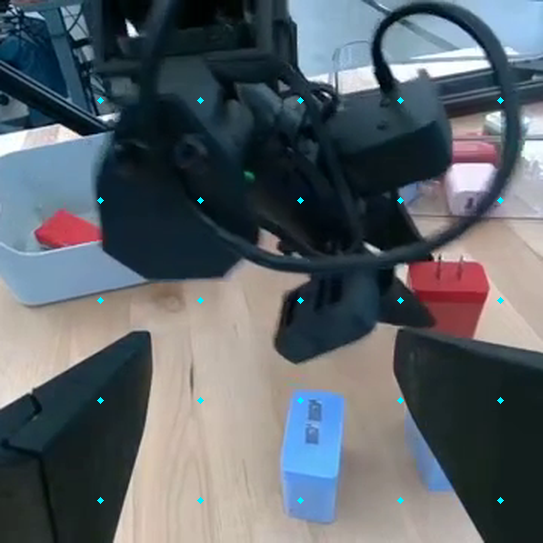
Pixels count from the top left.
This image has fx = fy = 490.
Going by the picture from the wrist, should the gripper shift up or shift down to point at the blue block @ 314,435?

Needs to go down.

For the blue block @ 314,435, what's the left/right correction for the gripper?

Roughly 0.029 metres to the right.

